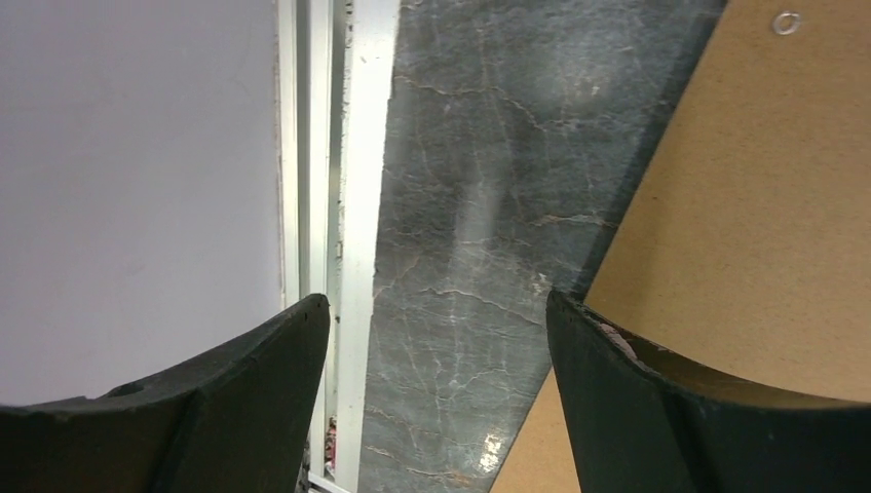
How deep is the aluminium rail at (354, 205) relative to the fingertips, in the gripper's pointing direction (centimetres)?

It's 4.7 centimetres.

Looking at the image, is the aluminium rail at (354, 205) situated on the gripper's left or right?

Easy: left.

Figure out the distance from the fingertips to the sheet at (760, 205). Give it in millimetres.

roughly 97 millimetres

